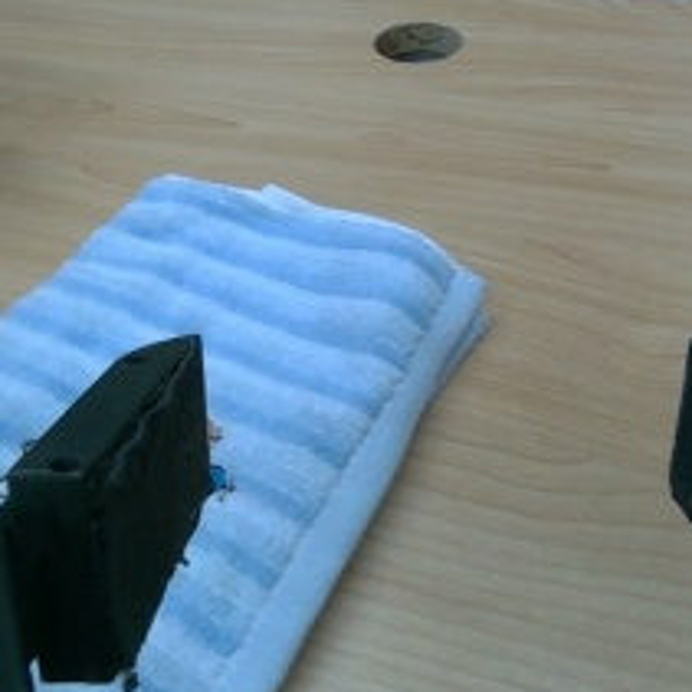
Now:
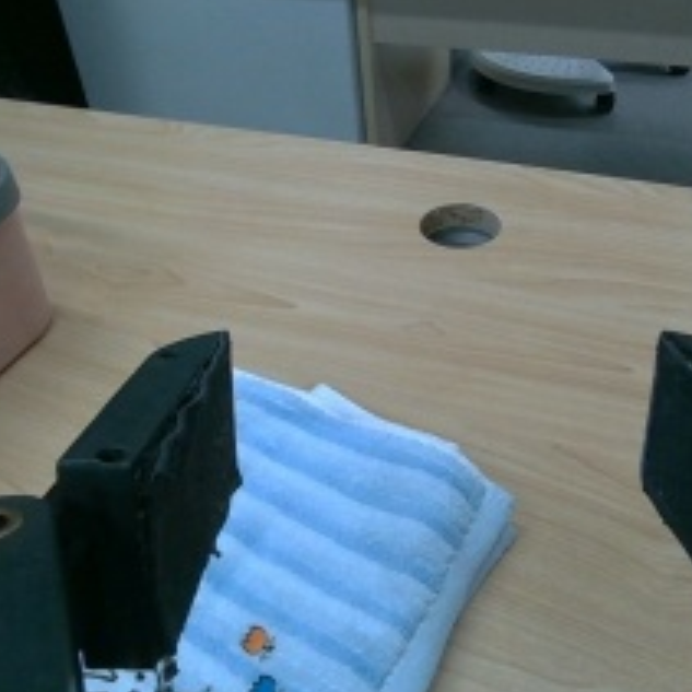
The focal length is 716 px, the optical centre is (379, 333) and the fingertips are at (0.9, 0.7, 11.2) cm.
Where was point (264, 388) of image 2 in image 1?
[202, 189]
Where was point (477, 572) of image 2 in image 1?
[447, 357]
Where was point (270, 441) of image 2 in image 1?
[212, 241]
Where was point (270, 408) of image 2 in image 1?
[211, 208]
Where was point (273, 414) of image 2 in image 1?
[215, 214]
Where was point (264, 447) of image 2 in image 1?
[205, 248]
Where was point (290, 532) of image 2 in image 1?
[236, 327]
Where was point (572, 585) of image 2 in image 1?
[552, 368]
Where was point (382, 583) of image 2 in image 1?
[341, 366]
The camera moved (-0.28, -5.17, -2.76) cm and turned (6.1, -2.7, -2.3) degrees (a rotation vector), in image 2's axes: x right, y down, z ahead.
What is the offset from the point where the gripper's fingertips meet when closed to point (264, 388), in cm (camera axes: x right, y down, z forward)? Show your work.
Same point in image 1: (202, 189)
Lens distortion: small
With the camera's turn undone = (202, 189) rotated by (-6.1, 2.7, 2.3) degrees = (244, 262)
Shift in y = 262 - 388 = -126 px
Pixels from centre = 262 - 333 = -71 px
Depth = (focal length × move down - pixels from centre × move ahead) / shift = (716 × (-5.17) - (-71) × (-2.76)) / (-126) = (-3701.72 - 195.96) / (-126) = -3897.68 / (-126) = 30.9 cm
Right of the camera = (x - centre x) × depth / focal length = (264 - 379) × 30.9 / 716 = -5.0 cm
Down from the camera = (y - centre y) × depth / focal length = (388 - 333) × 30.9 / 716 = 2.4 cm
Offset = (right, down, depth) - fingertips = (-5.0, 2.4, 30.9) - (0.9, 0.7, 11.2) = (-5.9, 1.7, 19.7) cm
If I closed now, would that point be between the fingertips? no
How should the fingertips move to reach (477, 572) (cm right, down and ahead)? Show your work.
Same point in image 1: (447, 357)
Lens distortion: small
With the camera's turn undone = (447, 357) rotated by (-6.1, 2.7, 2.3) degrees = (479, 438)
Shift in y = 438 - 572 = -134 px
Pixels from centre = 438 - 333 = 105 px
Depth = (focal length × move down - pixels from centre × move ahead) / shift = (716 × (-5.17) - 105 × (-2.76)) / (-134) = (-3701.72 - (-289.8)) / (-134) = -3411.92 / (-134) = 25.5 cm
Right of the camera = (x - centre x) × depth / focal length = (477 - 379) × 25.5 / 716 = 3.5 cm
Down from the camera = (y - centre y) × depth / focal length = (572 - 333) × 25.5 / 716 = 8.5 cm
Offset = (right, down, depth) - fingertips = (3.5, 8.5, 25.5) - (0.9, 0.7, 11.2) = (2.6, 7.8, 14.3) cm
If I closed now, would that point be between the fingertips? no
